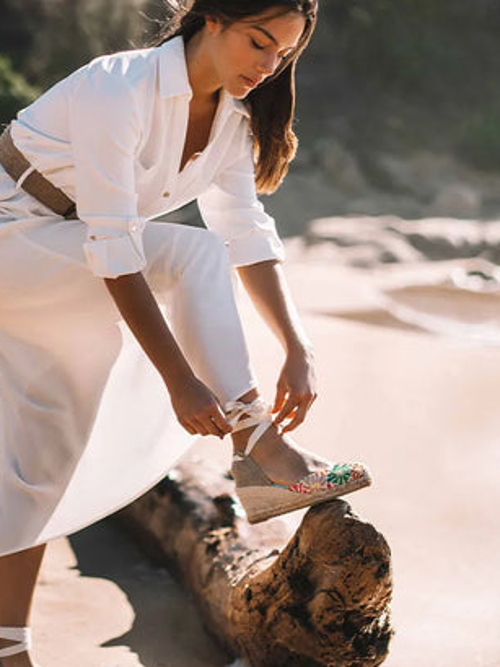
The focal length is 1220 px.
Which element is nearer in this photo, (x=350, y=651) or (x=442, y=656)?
(x=350, y=651)

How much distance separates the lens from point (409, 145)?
58.2ft

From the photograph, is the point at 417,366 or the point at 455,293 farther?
the point at 455,293

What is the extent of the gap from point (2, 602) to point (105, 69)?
125 cm

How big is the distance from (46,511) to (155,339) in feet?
1.80

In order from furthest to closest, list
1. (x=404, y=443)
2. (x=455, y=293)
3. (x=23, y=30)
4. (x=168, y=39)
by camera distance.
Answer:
(x=23, y=30), (x=455, y=293), (x=404, y=443), (x=168, y=39)

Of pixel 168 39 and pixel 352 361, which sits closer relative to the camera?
pixel 168 39

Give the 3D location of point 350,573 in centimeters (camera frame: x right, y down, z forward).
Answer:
(22, 52, 268)

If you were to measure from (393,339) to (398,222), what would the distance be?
21.0 ft

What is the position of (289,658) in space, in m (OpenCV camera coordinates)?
(0.09, 0.76, 2.90)

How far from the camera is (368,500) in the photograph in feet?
15.9

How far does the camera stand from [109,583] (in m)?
3.85

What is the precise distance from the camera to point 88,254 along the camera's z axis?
2.58 metres

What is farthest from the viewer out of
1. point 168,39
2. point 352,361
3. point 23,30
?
point 23,30

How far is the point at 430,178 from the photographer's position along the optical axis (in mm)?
17031

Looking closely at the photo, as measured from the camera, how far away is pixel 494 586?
4051 mm

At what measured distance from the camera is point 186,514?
386 centimetres

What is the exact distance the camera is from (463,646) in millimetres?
3522

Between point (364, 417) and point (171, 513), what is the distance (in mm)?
2180

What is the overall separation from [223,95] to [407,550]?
2.10 metres

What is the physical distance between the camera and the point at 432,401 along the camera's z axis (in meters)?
6.44

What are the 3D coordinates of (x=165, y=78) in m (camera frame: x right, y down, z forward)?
(-0.18, -0.55, 2.64)

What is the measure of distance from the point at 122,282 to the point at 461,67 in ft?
58.3
